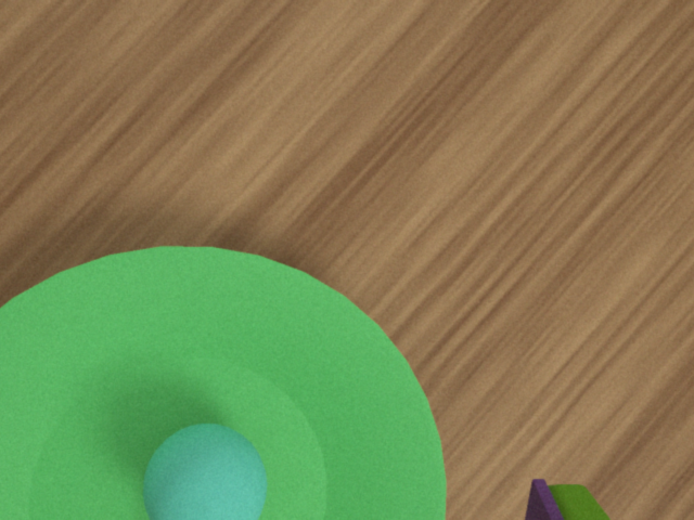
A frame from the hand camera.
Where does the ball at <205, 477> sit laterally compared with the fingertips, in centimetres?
1.4 centimetres to the left
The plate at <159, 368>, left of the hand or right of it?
Left
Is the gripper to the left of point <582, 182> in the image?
Yes
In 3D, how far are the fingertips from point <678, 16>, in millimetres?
258 millimetres
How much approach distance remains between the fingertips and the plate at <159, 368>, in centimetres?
11.3 centimetres
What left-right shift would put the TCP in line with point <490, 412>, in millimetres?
88 millimetres to the right
